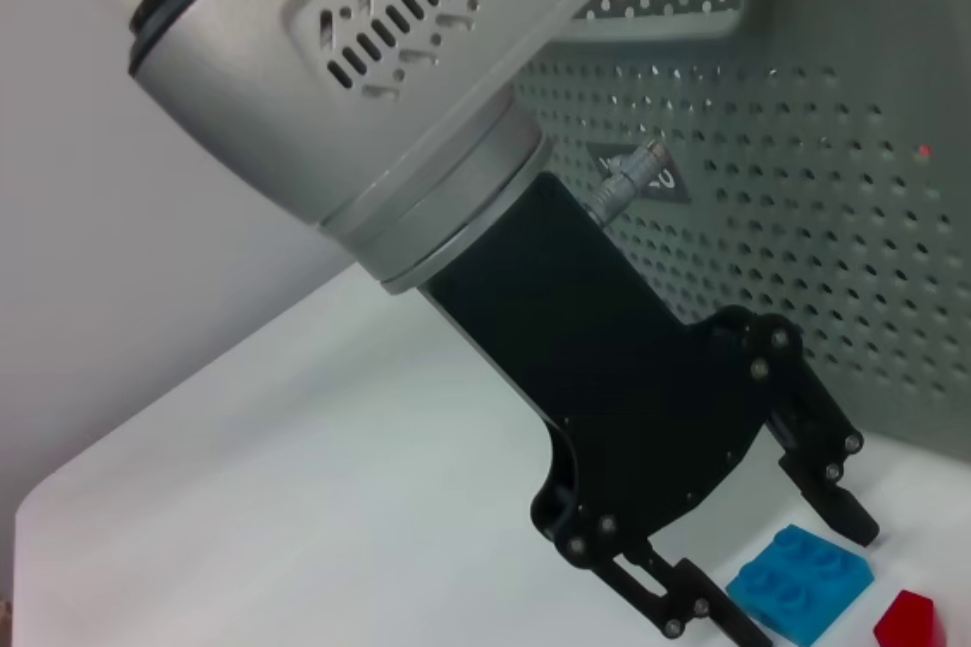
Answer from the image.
the small blue block near <801, 580> z-depth = 312 millimeters
the small blue block near <801, 580> width (real) = 31 millimeters
